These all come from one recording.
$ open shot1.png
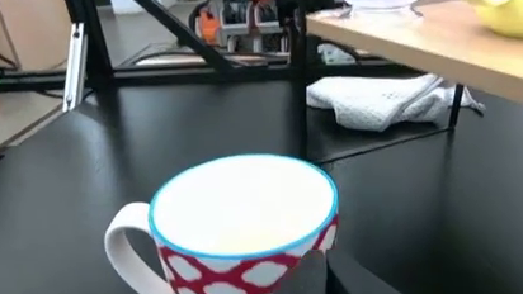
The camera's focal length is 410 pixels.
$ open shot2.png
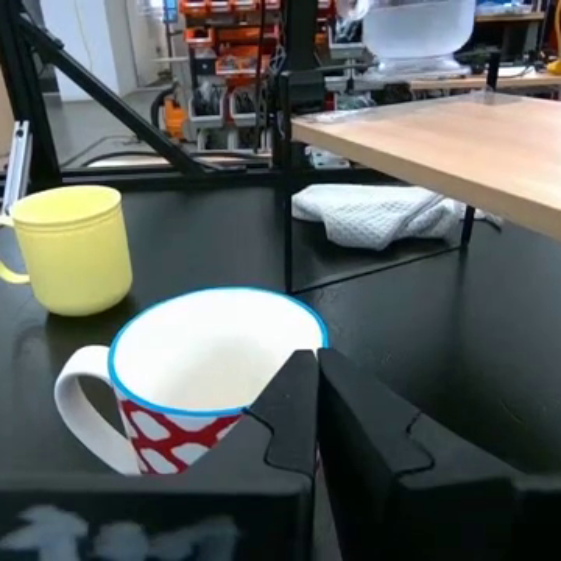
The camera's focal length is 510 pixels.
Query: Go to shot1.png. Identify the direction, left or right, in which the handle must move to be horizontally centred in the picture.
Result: right
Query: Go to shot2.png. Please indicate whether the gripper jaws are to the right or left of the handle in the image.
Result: right
